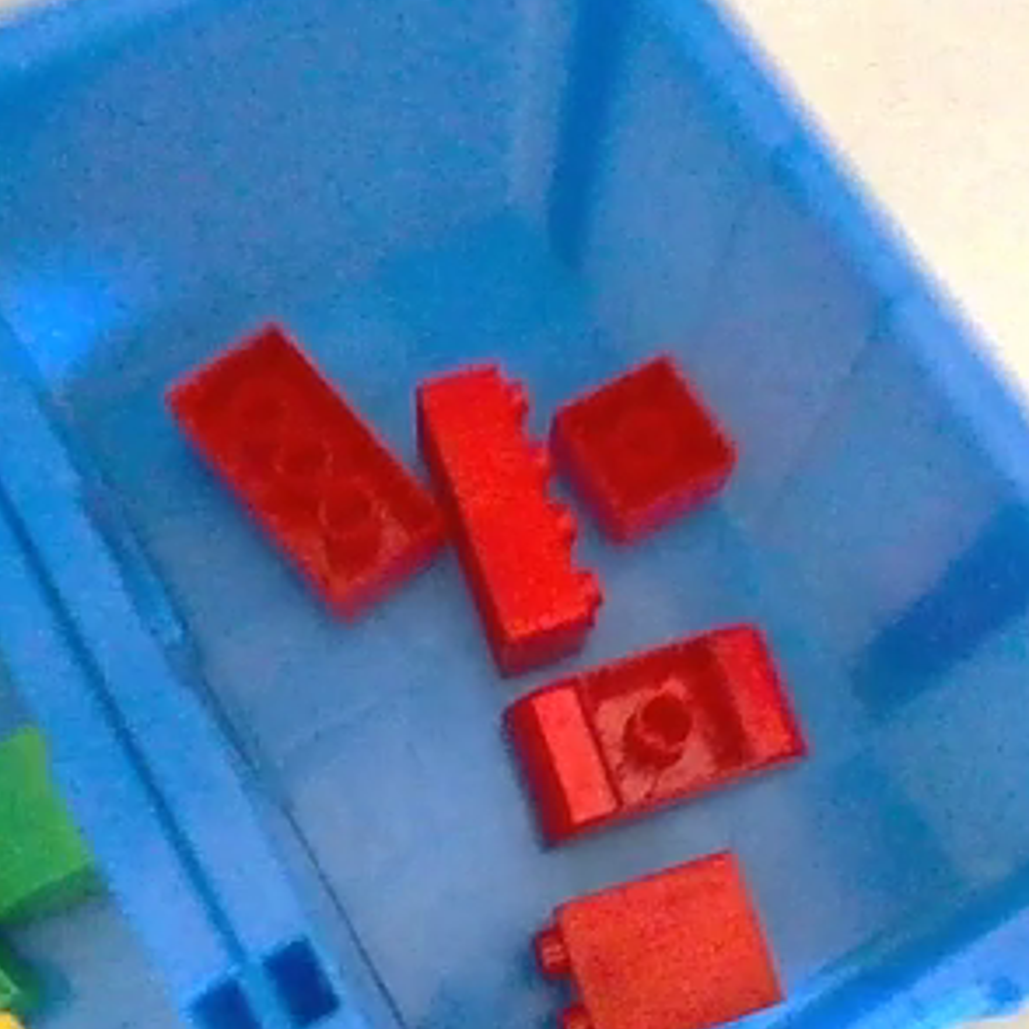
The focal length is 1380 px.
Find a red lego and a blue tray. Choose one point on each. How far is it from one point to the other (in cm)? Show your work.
Red lego: at (341, 505), depth ~ 31.1 cm
Blue tray: at (435, 120), depth ~ 31.4 cm
Offset across the image ~ 9.0 cm
Depth offset = 31.4 - 31.1 = 0.3 cm
Total distance = sqrt(offset across the image**2 + depth offset**2) = sqrt(9.0**2 + 0.3**2) = 9.0 cm
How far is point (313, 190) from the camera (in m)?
0.313
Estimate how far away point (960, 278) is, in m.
0.372
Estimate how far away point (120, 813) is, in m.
0.197
